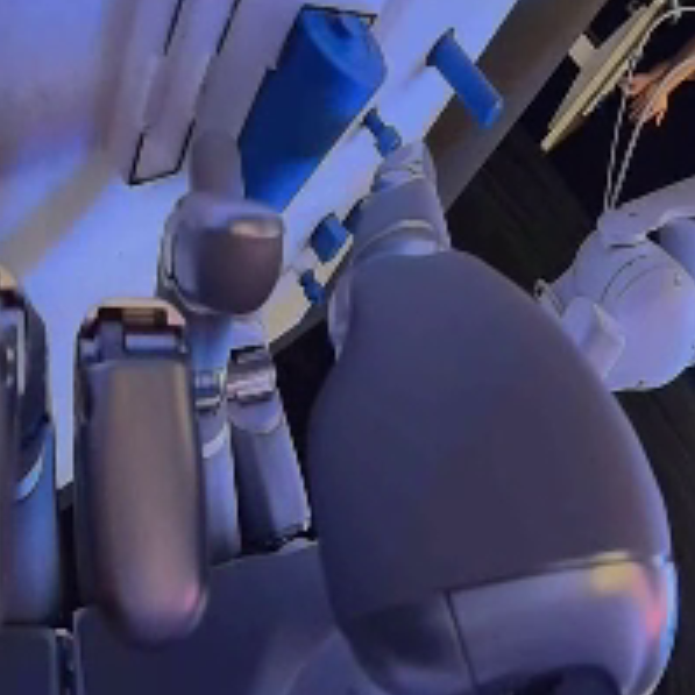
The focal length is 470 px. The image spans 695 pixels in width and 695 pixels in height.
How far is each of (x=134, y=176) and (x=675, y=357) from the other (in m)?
0.338

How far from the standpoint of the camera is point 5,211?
10.4cm

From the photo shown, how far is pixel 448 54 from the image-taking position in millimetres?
216

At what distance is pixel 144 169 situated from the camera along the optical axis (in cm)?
12.2

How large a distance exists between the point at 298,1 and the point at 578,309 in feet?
0.825

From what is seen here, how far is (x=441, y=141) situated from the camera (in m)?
0.418

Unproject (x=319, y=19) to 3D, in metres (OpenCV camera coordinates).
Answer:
(-0.007, -0.072, 0.115)

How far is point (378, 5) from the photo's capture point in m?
0.165

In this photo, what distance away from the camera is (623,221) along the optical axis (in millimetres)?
309

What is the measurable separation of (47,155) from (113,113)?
2.1cm

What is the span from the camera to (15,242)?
11.6 centimetres

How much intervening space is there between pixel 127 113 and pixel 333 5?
0.063 m

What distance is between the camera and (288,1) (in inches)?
4.22

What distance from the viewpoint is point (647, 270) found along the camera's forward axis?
281 millimetres

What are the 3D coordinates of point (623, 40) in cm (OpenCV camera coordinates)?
(88.2, -73.8, 120.1)

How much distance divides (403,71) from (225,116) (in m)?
0.125

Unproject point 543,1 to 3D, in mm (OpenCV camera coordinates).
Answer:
(163, -219, 321)

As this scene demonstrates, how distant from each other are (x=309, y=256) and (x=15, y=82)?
0.250 meters
